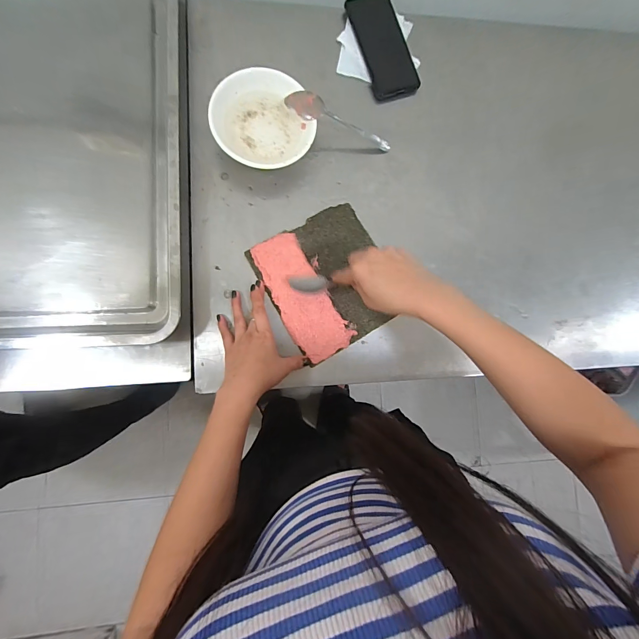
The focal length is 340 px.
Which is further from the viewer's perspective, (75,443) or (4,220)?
(75,443)

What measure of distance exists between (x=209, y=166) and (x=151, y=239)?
5.42 inches

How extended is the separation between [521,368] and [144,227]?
1.637ft

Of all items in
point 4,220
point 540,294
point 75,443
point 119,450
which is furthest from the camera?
point 119,450

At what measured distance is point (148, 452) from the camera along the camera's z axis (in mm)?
1145

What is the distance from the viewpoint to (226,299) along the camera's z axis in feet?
1.581

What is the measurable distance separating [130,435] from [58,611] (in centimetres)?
69.8

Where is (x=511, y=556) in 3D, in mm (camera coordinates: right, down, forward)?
(83, 102, 145)

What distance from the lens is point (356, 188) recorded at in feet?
1.743

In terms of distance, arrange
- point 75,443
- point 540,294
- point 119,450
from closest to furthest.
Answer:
point 540,294 → point 75,443 → point 119,450

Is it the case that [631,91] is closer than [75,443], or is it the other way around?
[631,91]

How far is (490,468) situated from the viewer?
134.7 centimetres

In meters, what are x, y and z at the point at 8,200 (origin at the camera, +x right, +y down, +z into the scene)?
(-0.436, -0.166, 0.470)

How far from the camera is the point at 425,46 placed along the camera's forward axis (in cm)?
55.0

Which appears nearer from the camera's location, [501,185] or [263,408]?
[501,185]

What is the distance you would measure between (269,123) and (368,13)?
0.828 feet

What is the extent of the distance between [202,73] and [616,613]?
2.244ft

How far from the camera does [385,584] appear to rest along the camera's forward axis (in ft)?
0.505

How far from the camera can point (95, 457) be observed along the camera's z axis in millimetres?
1044

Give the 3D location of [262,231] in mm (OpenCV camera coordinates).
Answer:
(-84, -131, 498)

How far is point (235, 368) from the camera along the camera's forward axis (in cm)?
40.9

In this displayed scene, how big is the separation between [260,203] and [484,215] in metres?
0.363

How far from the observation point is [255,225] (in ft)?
1.633
